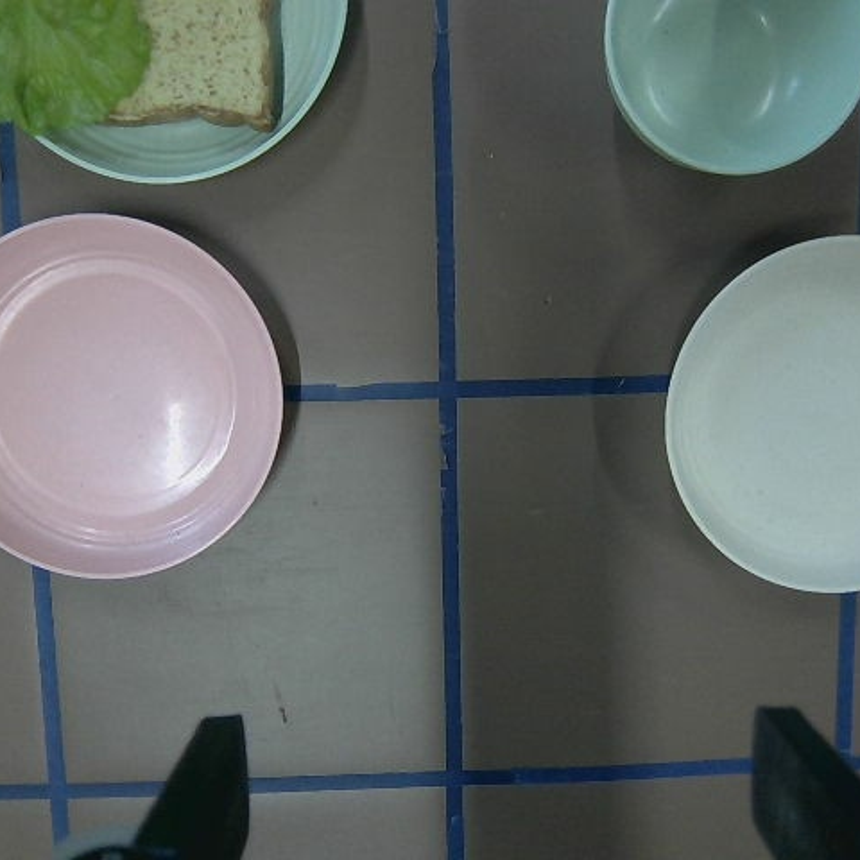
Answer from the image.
if the hand moves 54 centimetres straight ahead, does it still fall short of the pink plate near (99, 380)
Return a boolean.
False

To aim at the pink plate, where should the TCP go, across and up or down (centimetres)? Number only. Use signs: + is right and up.
(-20.3, 5.1)

